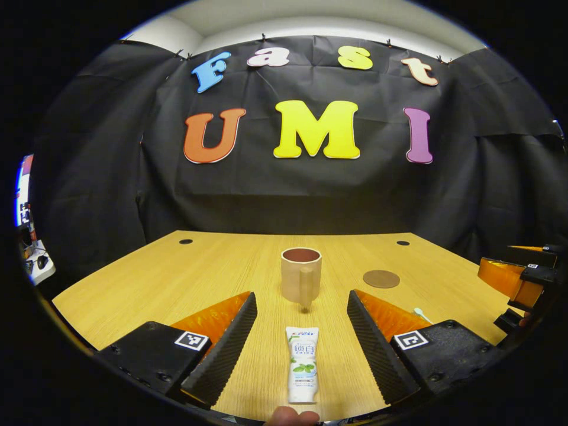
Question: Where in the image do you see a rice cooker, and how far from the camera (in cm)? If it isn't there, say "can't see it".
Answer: can't see it

Question: What's the depth of the spot at pixel (465, 233) in this frame? Measure in cm.
Answer: I'd say 59.0 cm.

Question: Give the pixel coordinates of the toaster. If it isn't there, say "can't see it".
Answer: can't see it

Question: Which lies at the greater depth: the spot at pixel (192, 232) or the round brown coaster? If it isn't there, say "can't see it".
Answer: I think the spot at pixel (192, 232).

Question: Distance between the spot at pixel (261, 121) and the spot at pixel (339, 210) please
Measure in cm.
Answer: Approximately 50.8 cm.

Question: From the camera's point of view, which is nearer: the spot at pixel (370, 355) or the beige cup? If it isn't there, say "can't see it".
Answer: The spot at pixel (370, 355) sits closer.

